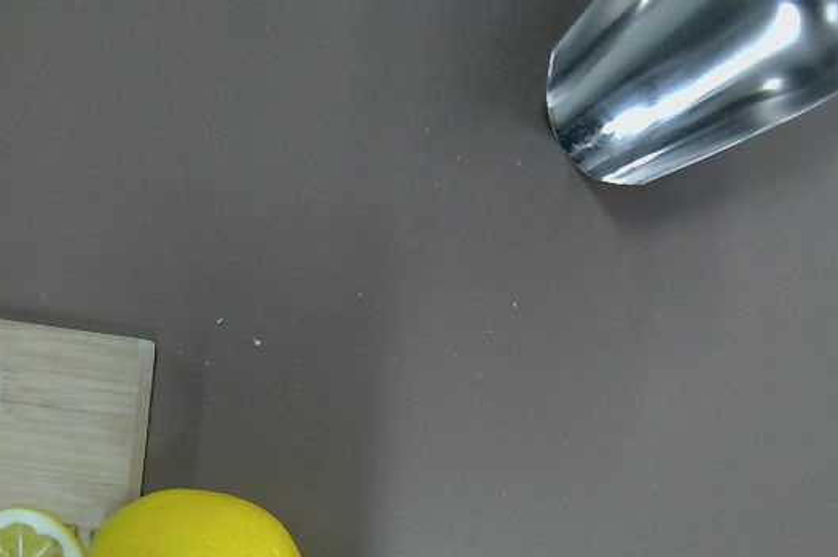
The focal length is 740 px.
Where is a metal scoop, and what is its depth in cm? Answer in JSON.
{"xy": [658, 83], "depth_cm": 31.0}
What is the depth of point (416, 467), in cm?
34.4
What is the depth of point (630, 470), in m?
0.343
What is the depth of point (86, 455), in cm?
32.6
